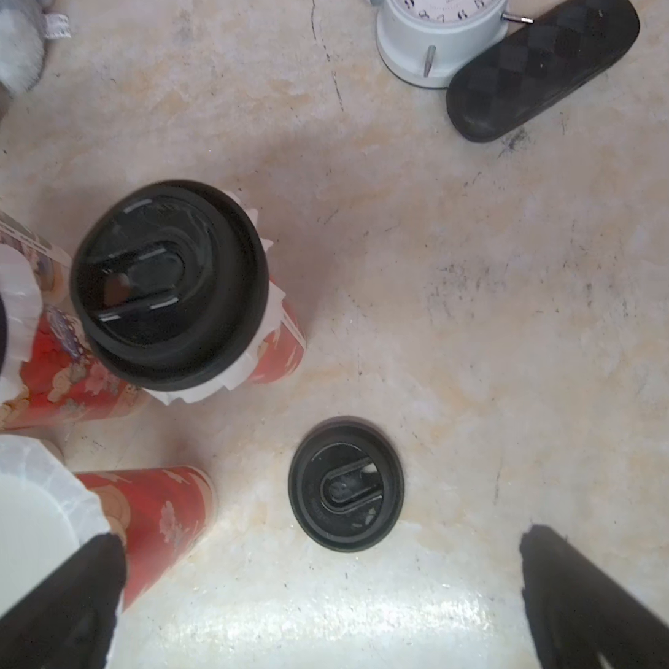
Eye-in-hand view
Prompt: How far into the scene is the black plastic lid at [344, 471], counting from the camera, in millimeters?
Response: 311 millimeters.

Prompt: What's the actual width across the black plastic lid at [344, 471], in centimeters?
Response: 8.6 centimeters.

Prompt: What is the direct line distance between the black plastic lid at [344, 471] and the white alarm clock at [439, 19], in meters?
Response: 0.348 meters.

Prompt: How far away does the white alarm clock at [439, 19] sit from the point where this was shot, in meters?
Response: 0.338 meters.

